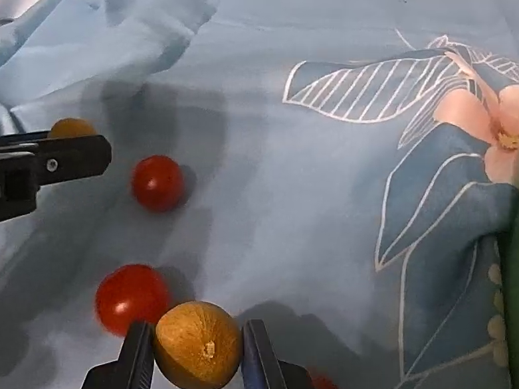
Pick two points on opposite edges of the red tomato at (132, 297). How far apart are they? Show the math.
Physical size ≈ 3.1 cm
Endpoints: (95, 311), (165, 285)
Apparent size = √((165 − 95)² + (311 − 285)²) = 75 px
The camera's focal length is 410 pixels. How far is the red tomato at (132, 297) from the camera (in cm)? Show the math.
Distance = focal length × physical size / apparent size = 410 × 3.1 / 75 = 16.9 cm
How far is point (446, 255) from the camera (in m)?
0.13
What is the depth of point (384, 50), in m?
0.23
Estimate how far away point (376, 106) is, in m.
0.18
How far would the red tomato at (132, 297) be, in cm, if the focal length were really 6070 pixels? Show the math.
Distance = focal length × physical size / apparent size = 6070 × 3.1 / 75 = 250.9 cm
